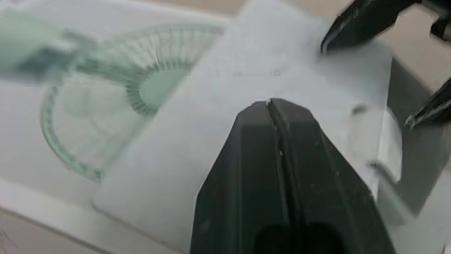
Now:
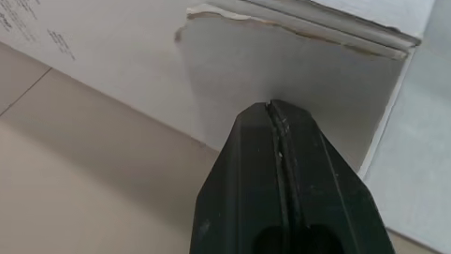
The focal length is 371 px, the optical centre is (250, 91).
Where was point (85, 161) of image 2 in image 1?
out of view
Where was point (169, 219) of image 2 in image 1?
out of view
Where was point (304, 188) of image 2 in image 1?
on the gripper
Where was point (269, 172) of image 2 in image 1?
on the gripper
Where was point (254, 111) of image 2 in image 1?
on the gripper
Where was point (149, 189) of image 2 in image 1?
out of view
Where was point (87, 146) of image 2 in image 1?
out of view
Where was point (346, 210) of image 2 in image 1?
on the gripper
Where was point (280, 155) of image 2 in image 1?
on the gripper
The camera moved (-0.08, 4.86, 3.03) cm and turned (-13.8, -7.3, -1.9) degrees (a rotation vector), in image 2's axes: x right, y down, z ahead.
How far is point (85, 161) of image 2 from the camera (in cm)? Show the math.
Match in image 1: out of view, so can't triangulate
Estimated depth ≈ 15.9 cm
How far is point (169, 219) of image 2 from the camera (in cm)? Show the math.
Match in image 1: out of view, so can't triangulate
Estimated depth ≈ 14.0 cm
